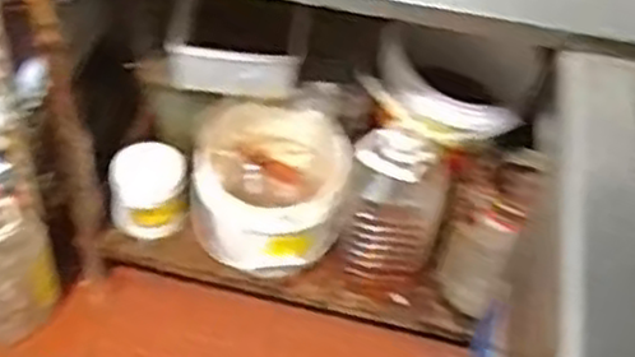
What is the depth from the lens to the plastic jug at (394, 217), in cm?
149.0
